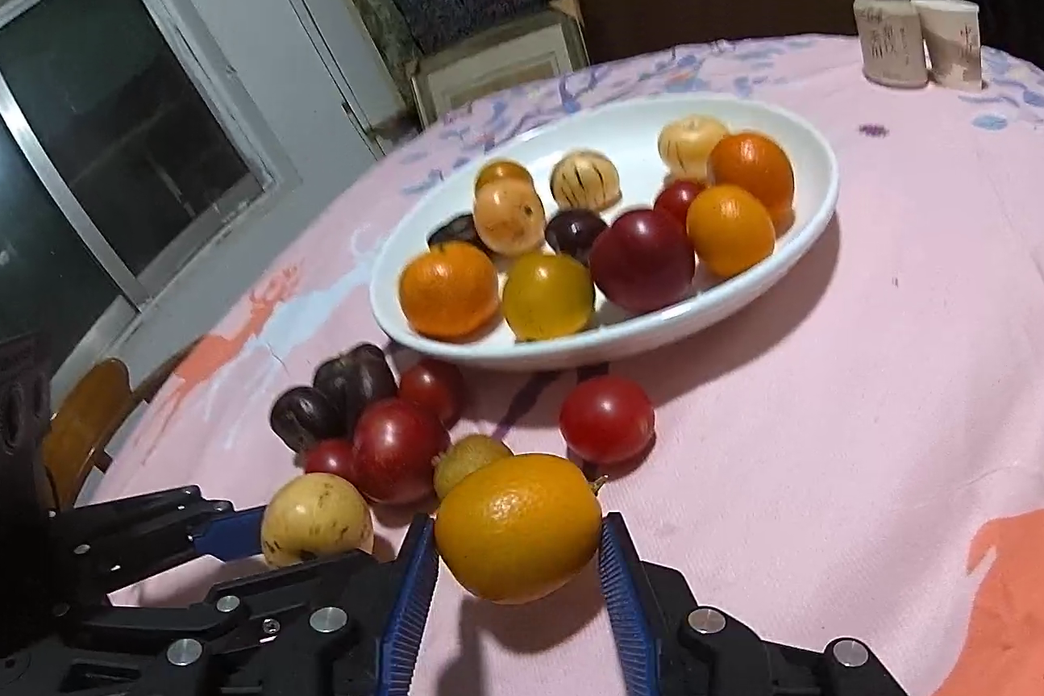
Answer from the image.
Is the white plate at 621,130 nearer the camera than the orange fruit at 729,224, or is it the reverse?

the orange fruit

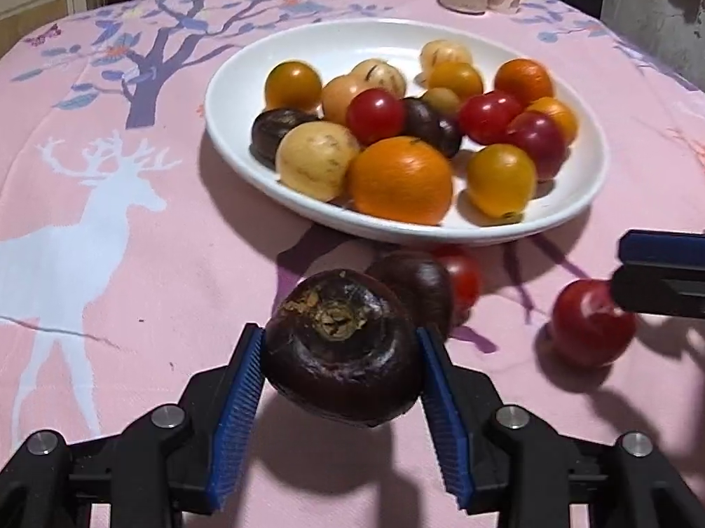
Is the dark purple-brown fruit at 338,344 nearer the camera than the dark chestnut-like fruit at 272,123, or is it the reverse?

the dark purple-brown fruit

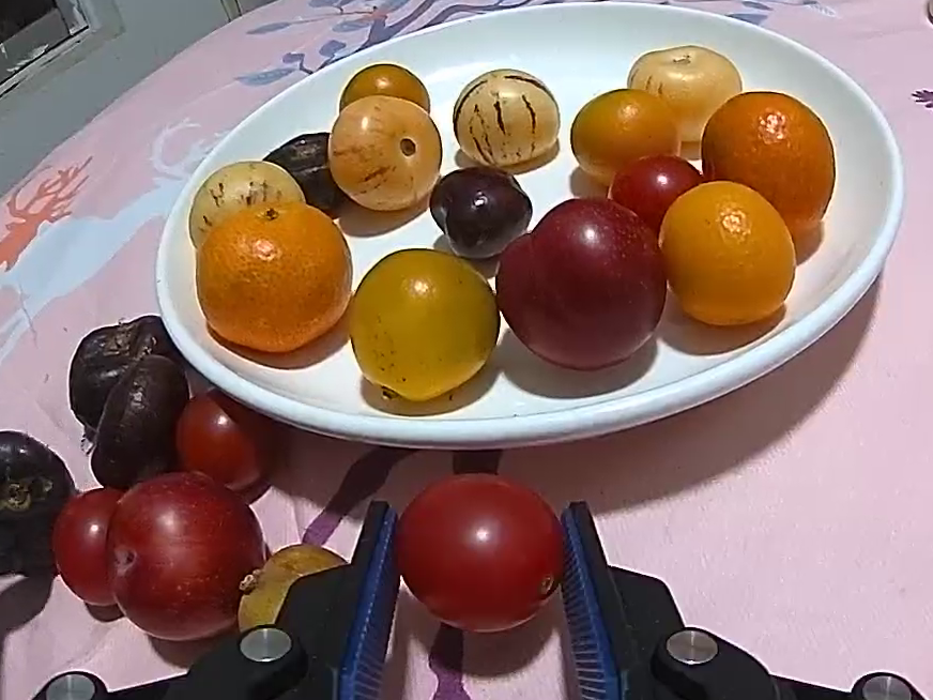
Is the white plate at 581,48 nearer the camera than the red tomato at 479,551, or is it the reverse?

the red tomato

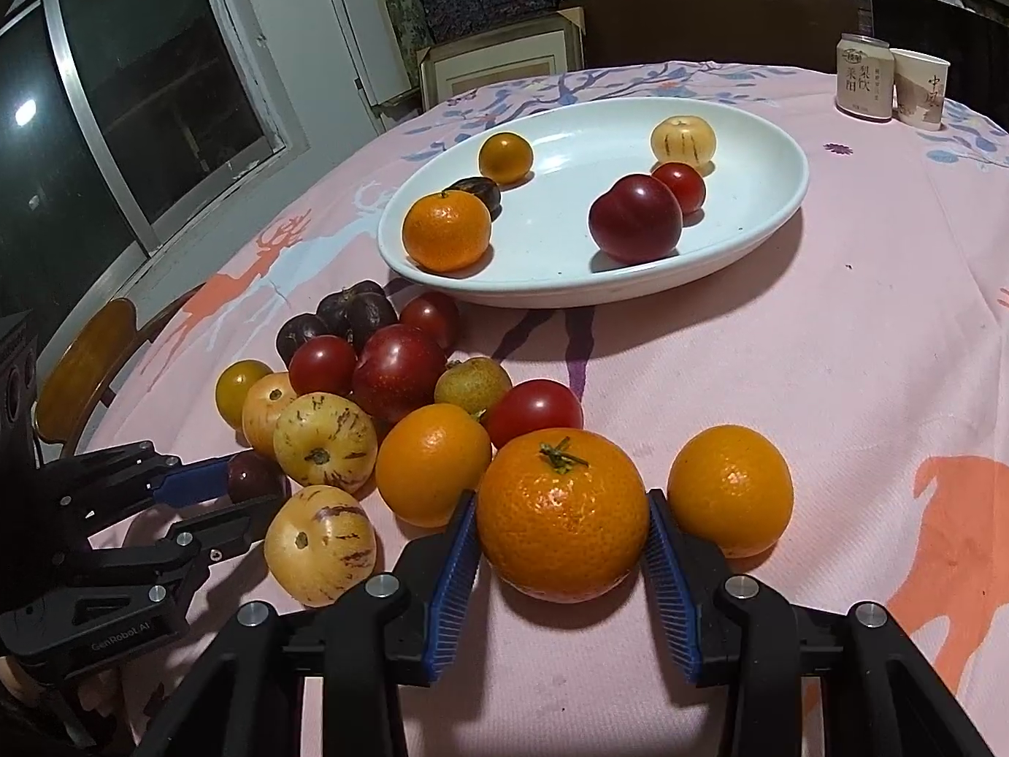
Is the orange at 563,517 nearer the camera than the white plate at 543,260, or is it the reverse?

the orange

